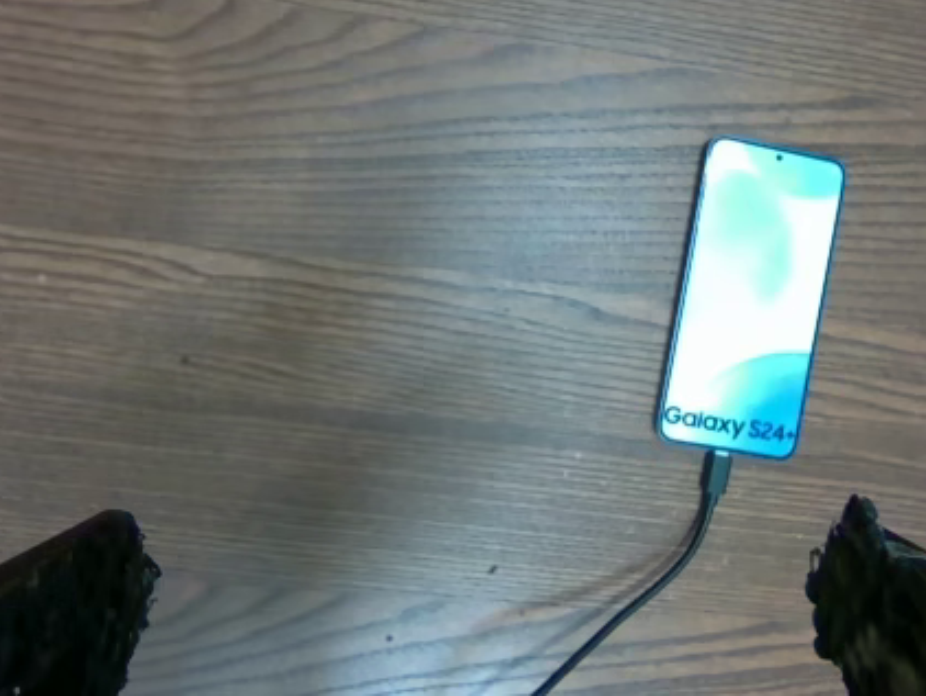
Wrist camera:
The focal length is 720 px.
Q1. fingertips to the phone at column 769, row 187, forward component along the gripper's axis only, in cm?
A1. 28.2 cm

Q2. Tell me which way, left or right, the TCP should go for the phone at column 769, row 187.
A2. right

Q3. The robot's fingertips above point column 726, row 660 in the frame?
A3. yes

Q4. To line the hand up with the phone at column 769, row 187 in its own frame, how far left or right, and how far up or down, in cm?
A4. right: 14.0 cm; down: 3.6 cm

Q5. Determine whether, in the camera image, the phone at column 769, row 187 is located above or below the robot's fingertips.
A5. above

